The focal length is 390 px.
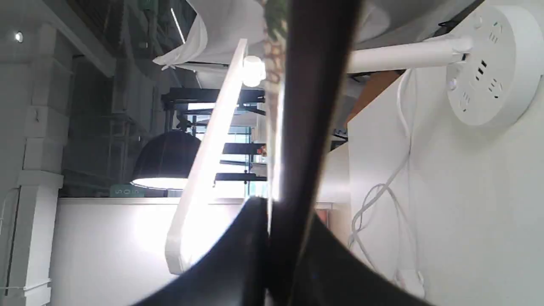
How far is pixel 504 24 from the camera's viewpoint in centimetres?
42.1

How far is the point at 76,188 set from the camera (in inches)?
155.69

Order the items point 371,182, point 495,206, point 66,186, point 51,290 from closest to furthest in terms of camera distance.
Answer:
1. point 495,206
2. point 371,182
3. point 51,290
4. point 66,186

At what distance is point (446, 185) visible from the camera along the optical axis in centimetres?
59.6

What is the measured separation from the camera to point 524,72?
40.4 cm

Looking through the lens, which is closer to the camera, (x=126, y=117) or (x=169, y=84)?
(x=126, y=117)

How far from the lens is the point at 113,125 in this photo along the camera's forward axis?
189.07 inches

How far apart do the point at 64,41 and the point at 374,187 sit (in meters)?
4.095

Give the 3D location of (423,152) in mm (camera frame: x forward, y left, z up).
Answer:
(674, -257, -36)

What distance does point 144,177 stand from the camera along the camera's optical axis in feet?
11.245

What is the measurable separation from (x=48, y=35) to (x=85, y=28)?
1.827 ft

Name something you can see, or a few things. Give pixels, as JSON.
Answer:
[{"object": "white cord", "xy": [377, 196]}]

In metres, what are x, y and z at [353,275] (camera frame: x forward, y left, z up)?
(0.072, -0.014, -0.026)

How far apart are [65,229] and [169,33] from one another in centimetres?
369.7

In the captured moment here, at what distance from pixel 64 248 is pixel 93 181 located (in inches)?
37.11

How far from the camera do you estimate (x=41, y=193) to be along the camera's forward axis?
10.932 ft

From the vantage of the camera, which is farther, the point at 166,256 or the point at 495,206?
the point at 495,206

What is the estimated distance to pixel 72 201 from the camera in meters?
3.651
